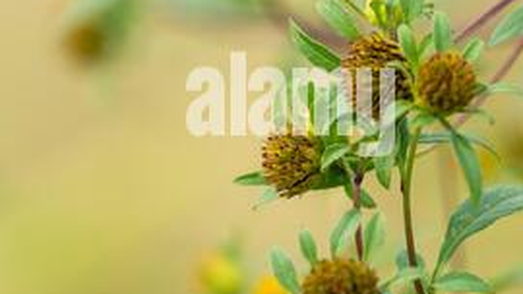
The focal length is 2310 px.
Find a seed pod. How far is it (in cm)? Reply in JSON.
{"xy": [374, 74], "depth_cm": 38.2}
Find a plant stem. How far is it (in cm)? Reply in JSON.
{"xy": [411, 227], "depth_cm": 38.0}
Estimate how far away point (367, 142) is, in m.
0.381
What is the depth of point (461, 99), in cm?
37.6
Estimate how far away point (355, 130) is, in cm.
38.7
